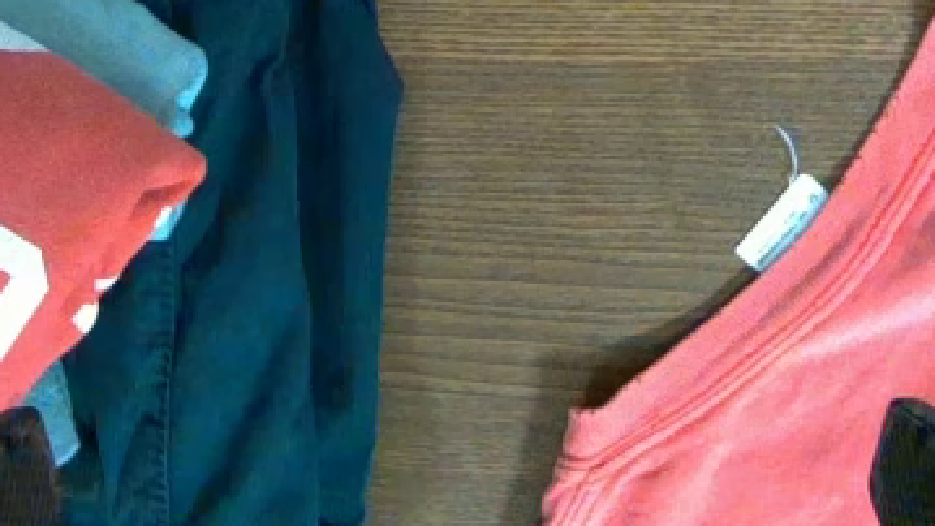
If the gripper moved a little to the right in this view, would it get closer to the white tag at pixel <795, 209>? yes
Which half, top or bottom, does the white tag at pixel <795, 209> occupy after the frame is given a three-quarter turn anticlockwise? bottom
For someone facing the lens head-on, which arm, right or left, could reach the navy garment at pixel <222, 365> without crossing their body? right
